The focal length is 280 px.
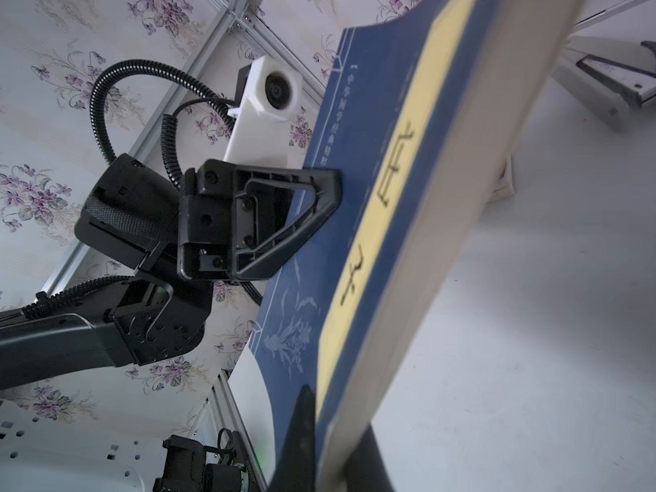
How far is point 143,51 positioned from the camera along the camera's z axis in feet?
1.916

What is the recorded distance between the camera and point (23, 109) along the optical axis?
0.500m

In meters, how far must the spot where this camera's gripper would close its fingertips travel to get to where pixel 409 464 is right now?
0.243

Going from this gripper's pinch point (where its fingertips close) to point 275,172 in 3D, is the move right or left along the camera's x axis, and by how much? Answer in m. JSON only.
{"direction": "left", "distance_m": 0.030}

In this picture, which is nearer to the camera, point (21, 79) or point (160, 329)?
point (160, 329)

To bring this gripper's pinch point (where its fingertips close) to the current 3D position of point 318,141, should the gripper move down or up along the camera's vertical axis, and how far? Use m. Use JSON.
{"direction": "up", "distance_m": 0.109}

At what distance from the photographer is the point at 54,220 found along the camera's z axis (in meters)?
0.537

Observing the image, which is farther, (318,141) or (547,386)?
(547,386)

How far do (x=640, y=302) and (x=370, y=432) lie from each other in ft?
0.834

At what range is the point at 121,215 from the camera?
21.4 centimetres

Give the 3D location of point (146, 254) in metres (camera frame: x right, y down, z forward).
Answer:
(-0.155, 0.007, 0.234)

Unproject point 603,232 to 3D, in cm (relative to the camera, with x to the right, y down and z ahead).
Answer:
(23.6, -1.1, 23.7)

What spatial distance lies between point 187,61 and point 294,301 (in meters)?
0.690

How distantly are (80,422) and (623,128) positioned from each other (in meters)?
0.991

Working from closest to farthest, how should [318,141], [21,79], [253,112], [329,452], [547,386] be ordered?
1. [329,452]
2. [318,141]
3. [253,112]
4. [547,386]
5. [21,79]

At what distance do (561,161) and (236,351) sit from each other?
746 millimetres

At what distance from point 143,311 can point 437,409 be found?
286 mm

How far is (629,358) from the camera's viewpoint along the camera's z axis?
19.6cm

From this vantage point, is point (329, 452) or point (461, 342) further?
point (461, 342)

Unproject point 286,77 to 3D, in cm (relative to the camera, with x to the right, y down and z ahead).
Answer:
(-3.0, -11.4, 20.0)

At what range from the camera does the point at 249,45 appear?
68.1cm

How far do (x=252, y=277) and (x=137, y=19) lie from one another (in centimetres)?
70.4

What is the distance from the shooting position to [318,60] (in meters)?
0.672

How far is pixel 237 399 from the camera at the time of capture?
56.9 cm

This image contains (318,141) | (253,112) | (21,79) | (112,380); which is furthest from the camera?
(112,380)

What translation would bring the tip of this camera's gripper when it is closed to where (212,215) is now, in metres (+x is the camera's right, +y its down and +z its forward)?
(-0.071, -0.068, 0.075)

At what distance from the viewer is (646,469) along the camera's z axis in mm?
171
